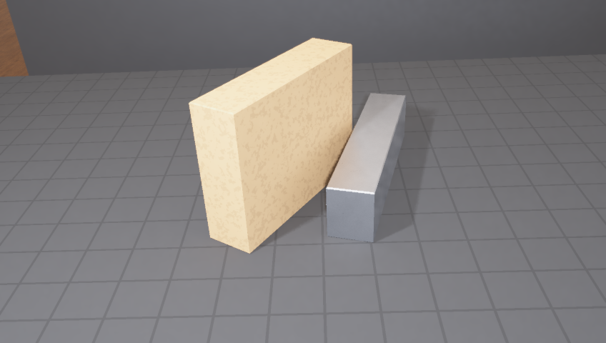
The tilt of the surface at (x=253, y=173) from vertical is 0°.
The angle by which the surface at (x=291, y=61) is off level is 0°.
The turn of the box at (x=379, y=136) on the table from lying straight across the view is 74°.
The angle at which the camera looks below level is 31°.
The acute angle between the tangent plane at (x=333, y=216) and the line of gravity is 0°.
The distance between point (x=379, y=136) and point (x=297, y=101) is 9 cm.
